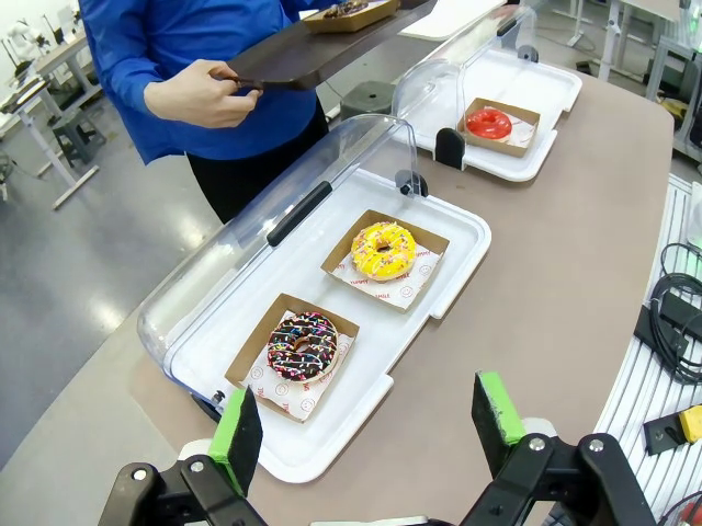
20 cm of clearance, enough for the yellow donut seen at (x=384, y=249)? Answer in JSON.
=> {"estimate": true}
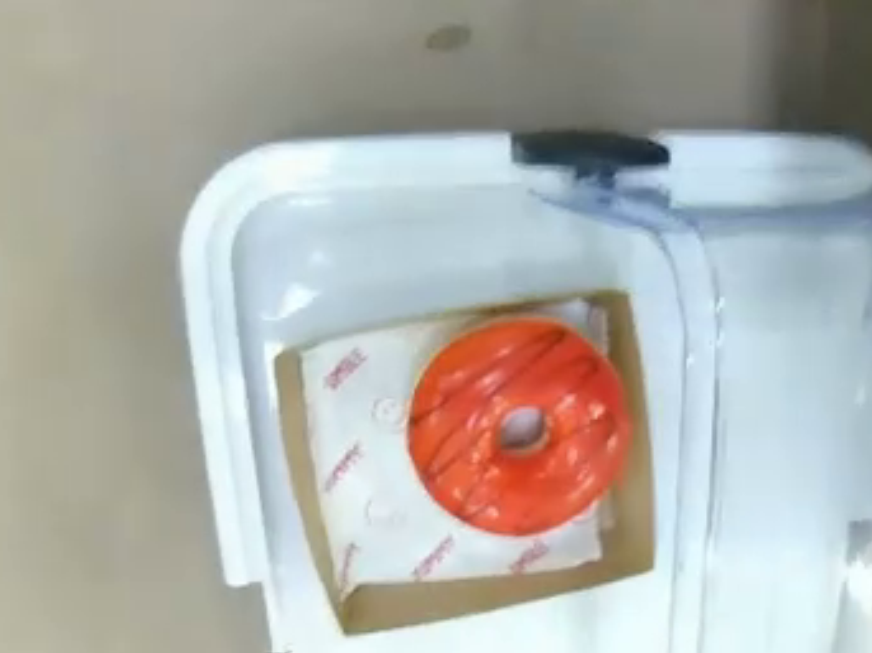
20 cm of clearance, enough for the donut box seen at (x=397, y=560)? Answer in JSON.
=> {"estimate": true}
